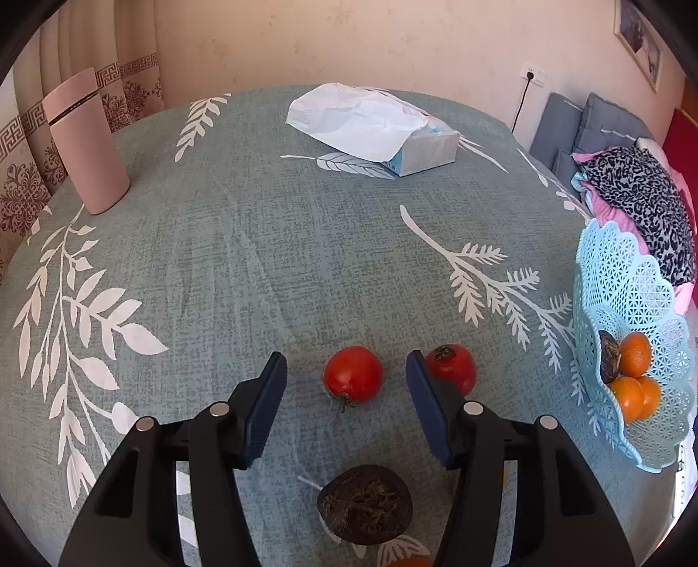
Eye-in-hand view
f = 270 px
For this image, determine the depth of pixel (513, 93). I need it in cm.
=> Roughly 82 centimetres.
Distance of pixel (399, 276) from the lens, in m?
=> Close to 0.17 metres.
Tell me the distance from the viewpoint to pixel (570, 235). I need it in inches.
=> It's roughly 9 inches from the lens.
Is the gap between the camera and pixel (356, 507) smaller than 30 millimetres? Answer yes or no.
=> no
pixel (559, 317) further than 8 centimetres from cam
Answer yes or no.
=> yes
